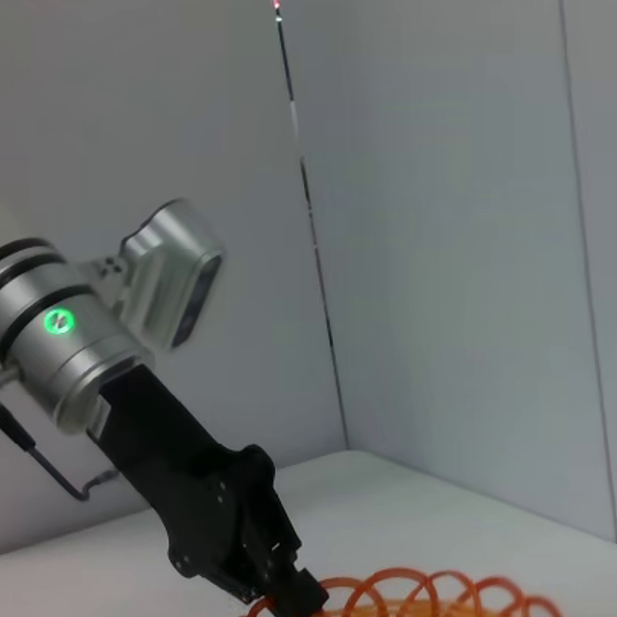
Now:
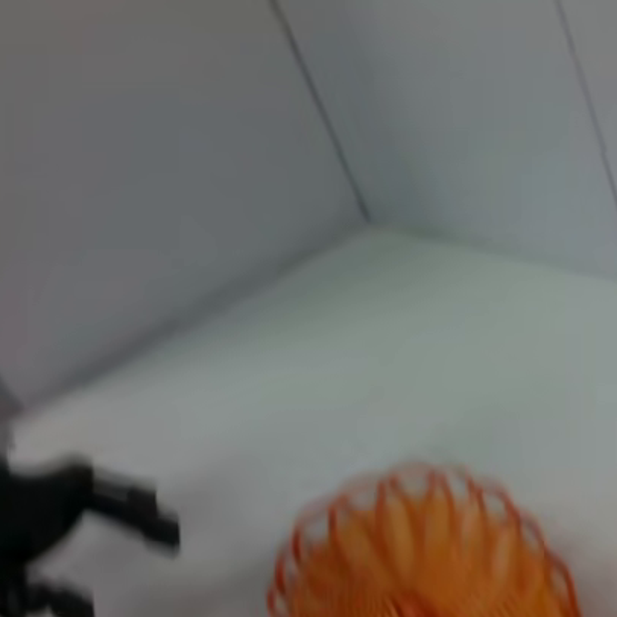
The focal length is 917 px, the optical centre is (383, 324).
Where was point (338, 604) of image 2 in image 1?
out of view
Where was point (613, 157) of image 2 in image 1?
[612, 409]
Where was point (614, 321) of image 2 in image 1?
[591, 574]
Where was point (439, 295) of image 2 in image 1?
[413, 524]
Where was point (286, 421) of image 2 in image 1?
[233, 612]
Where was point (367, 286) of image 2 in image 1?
[338, 505]
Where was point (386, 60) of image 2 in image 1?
[407, 294]
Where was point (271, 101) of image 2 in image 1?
[286, 315]
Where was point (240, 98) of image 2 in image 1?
[259, 306]
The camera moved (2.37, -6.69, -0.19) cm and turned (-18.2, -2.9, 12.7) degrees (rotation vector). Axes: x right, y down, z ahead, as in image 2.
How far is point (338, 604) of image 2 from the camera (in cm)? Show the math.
Same point in image 1: out of view, so can't triangulate
Depth by eye: about 46.0 cm
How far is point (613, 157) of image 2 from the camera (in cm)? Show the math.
Same point in image 1: (612, 409)
Lens distortion: small
With the camera's turn undone = (612, 409) rotated by (18.2, 2.9, -12.7) degrees = (650, 54)
Parallax in y = 54 - 157 = -103 px
Pixels from centre = 54 - 324 = -270 px
Depth = (focal length * move down - pixels from centre * move ahead) / parallax = (917 * (-6.69) - (-270) * (-0.19)) / (-103) = (-6134.73 - 51.3) / (-103) = -6186.03 / (-103) = 60.1 cm
